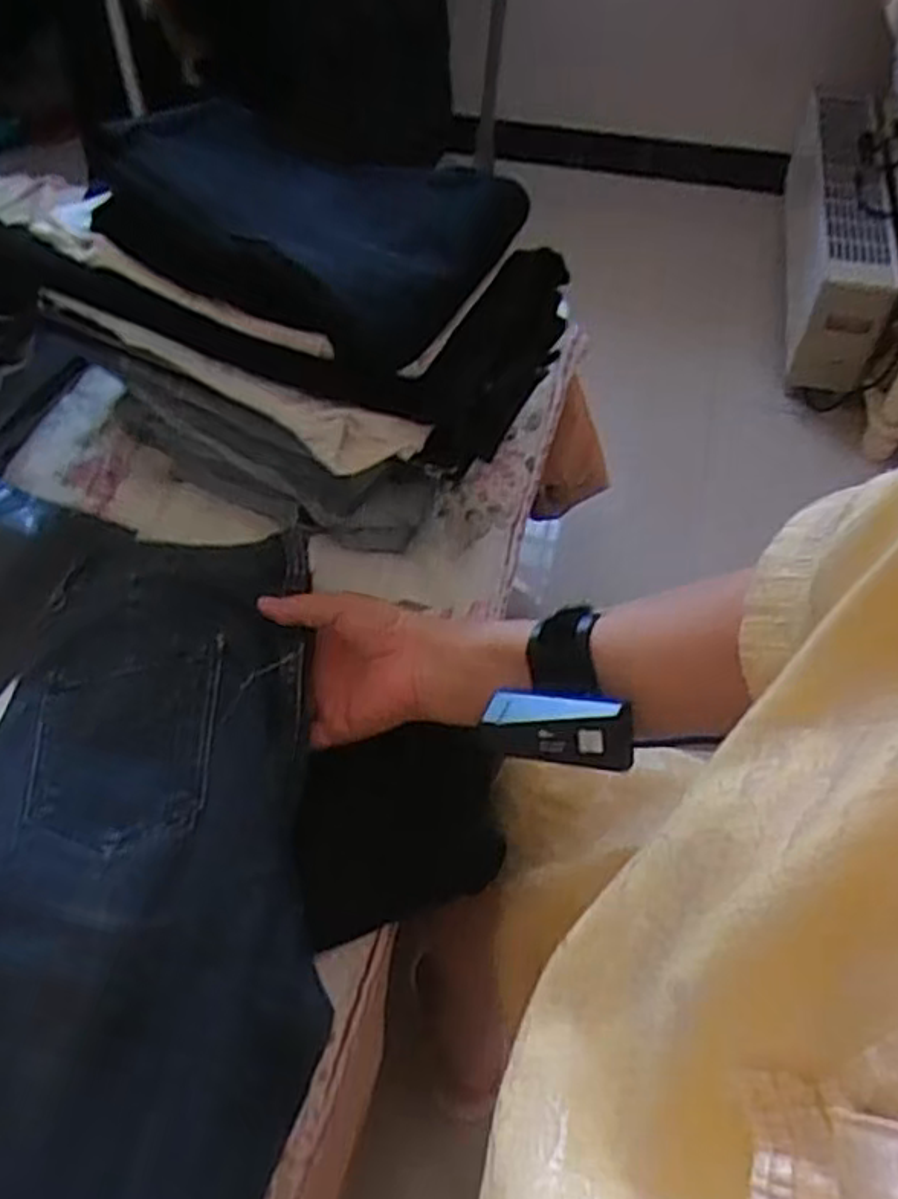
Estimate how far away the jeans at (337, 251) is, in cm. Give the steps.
Edges: (95, 144), (506, 254)
True size ≈ 31.5 cm
Size in the image = √((506 - 95)² + (254 - 144)²) = 425 px
Focal length ≈ 910 px
Depth = focal length × true size / size in the image = 910 × 31.5 / 425 = 67.4 cm
